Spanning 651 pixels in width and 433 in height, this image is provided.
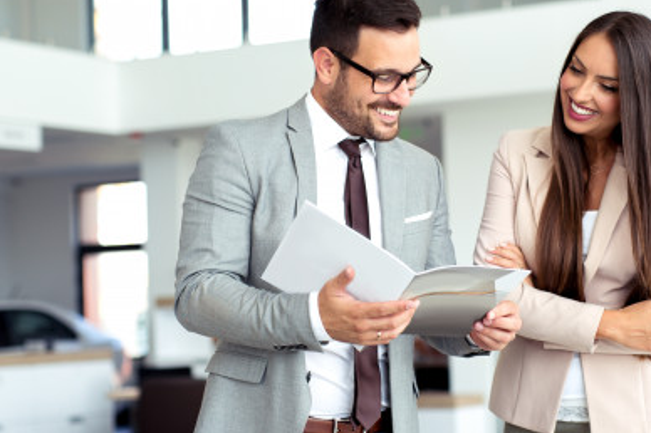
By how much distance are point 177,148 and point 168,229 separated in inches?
32.2

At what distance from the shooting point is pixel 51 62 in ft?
37.9

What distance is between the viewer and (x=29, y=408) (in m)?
9.85

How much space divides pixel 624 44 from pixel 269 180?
69 cm

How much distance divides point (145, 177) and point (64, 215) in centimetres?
458

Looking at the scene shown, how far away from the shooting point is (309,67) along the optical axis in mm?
11128

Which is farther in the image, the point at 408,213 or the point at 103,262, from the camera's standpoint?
the point at 103,262

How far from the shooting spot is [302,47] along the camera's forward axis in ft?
36.7

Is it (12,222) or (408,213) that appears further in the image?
(12,222)

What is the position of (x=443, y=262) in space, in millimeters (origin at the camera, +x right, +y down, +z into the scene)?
(212, 83, 2297)

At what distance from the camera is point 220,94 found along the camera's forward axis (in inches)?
460

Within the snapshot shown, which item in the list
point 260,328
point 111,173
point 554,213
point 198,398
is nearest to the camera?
point 260,328

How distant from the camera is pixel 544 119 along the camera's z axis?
35.6 feet

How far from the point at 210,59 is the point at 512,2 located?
295 cm

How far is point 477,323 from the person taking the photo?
207 centimetres

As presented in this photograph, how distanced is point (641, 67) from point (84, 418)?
8592 millimetres

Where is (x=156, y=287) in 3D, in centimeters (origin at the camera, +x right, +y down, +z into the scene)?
(-167, 71, 1259)

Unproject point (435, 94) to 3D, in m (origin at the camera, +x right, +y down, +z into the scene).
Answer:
(0.91, -1.00, 10.59)

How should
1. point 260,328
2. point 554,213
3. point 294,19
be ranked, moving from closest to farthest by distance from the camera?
point 260,328, point 554,213, point 294,19

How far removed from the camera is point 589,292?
2.40m

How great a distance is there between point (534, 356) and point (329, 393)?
0.51 m

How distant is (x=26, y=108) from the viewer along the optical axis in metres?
11.2

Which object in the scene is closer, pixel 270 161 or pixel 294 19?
pixel 270 161
